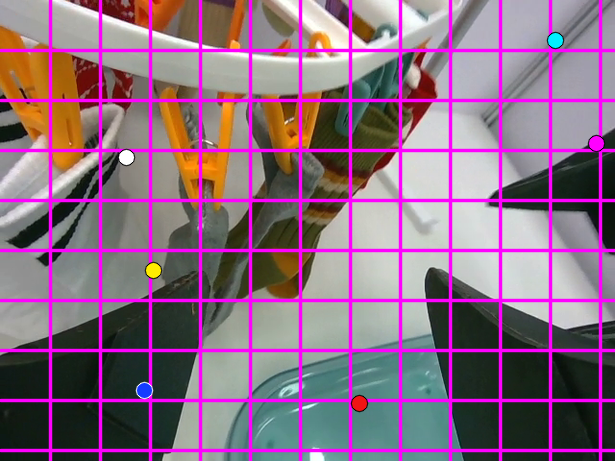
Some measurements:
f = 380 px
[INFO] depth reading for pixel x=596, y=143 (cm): 23
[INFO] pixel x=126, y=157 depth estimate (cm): 56
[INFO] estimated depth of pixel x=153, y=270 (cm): 48
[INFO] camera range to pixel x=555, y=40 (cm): 81
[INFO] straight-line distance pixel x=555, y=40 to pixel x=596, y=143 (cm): 78
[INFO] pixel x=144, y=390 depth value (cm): 10
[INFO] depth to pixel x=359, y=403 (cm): 48
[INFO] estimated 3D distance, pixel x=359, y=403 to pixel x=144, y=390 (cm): 44
